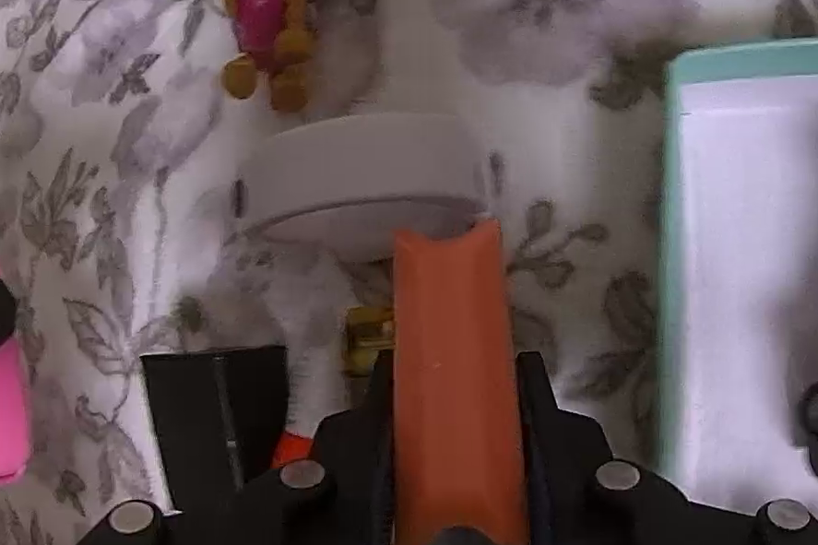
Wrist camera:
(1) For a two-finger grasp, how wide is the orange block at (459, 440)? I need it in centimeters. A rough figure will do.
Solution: 2 centimeters, roughly.
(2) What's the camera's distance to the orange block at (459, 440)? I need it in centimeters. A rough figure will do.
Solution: Estimated at 8 centimeters.
